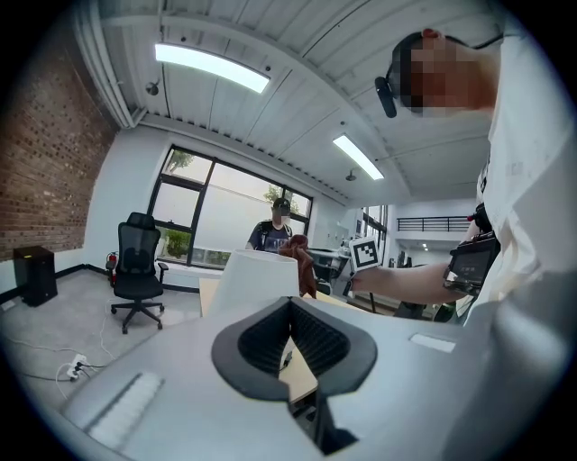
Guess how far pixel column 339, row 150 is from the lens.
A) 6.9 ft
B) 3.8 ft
A
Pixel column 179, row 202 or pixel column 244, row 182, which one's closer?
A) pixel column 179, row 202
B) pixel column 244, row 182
A
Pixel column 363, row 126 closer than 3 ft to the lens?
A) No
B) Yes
A
